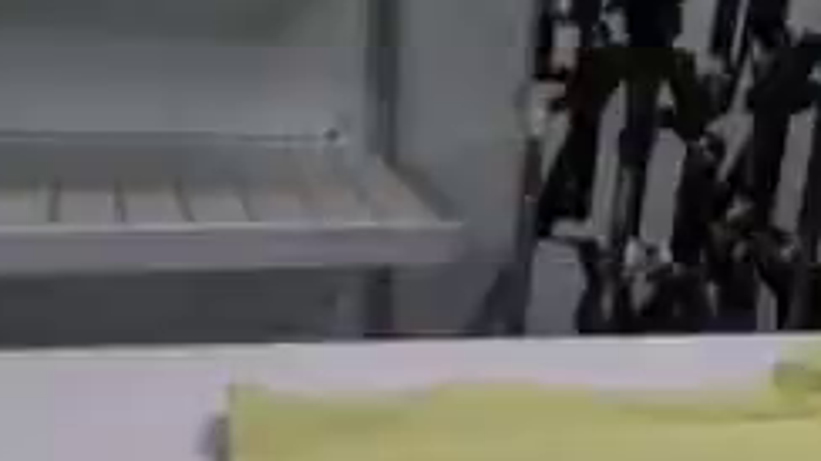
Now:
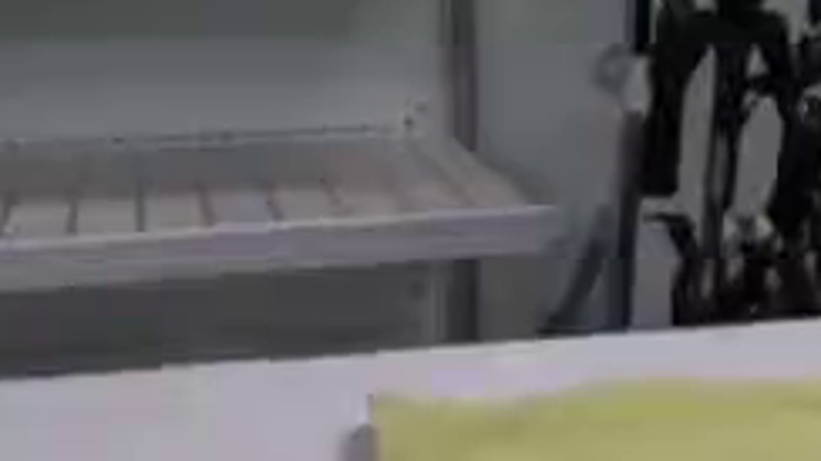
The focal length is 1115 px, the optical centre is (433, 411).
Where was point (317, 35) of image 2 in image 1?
[245, 43]
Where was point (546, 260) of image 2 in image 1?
[456, 277]
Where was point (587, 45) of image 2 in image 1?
[506, 72]
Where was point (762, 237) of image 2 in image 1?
[663, 264]
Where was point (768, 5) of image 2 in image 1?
[678, 42]
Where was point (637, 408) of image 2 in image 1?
[488, 410]
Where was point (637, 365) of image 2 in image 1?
[493, 368]
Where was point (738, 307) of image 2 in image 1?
[638, 331]
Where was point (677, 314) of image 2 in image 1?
[581, 335]
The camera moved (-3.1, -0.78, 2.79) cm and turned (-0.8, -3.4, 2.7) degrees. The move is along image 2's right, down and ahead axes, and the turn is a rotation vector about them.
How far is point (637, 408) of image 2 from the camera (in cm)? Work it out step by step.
Same point in image 1: (488, 410)
Lens distortion: small
Without the rotation = (488, 410) rotated by (0.8, 3.4, -2.7) degrees = (554, 390)
Shift in x = 554 - 637 = -83 px
Pixels from centre = 554 - 433 = 121 px
Depth = (focal length · move right - pixels from centre · move ahead) / shift = (1115 · (-3.1) - 121 · 2.79) / (-83) = (-3456.5 - 337.59) / (-83) = -3794.09 / (-83) = 45.7 cm
